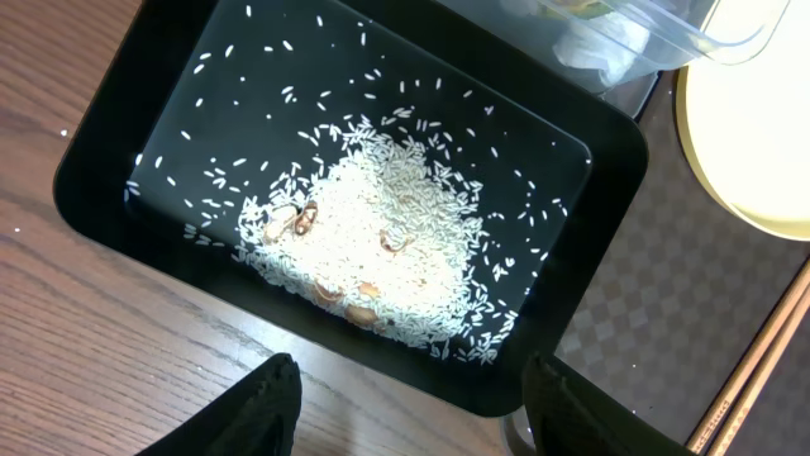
fingertips → the shallow black tray at [114, 134] (meters) = 0.214
